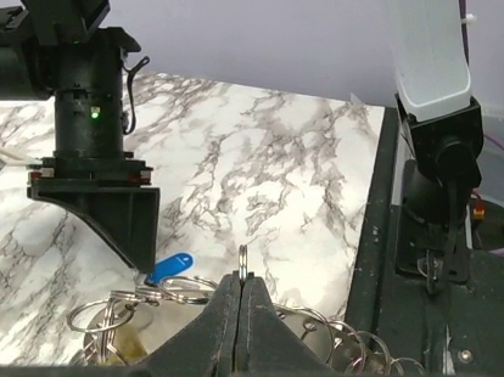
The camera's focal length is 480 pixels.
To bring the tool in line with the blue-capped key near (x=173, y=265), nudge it left.
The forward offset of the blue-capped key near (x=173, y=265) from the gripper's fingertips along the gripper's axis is 7 inches.
